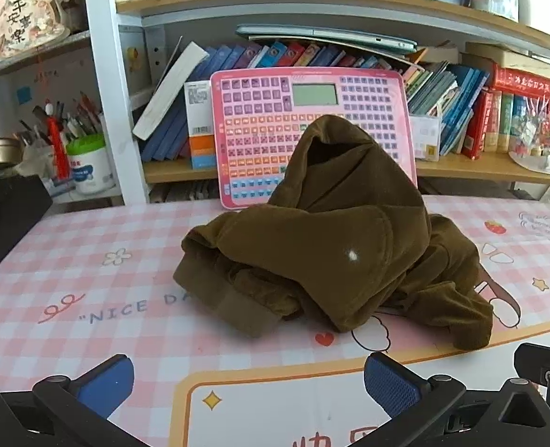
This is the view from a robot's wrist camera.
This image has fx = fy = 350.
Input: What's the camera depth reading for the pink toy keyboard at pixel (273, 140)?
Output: 20.4in
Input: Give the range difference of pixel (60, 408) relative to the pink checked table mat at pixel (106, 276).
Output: -12.6in
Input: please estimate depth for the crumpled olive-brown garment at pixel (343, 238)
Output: 10.9in
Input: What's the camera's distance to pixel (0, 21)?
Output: 14.4in
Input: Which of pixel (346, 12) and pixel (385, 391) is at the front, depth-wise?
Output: pixel (385, 391)
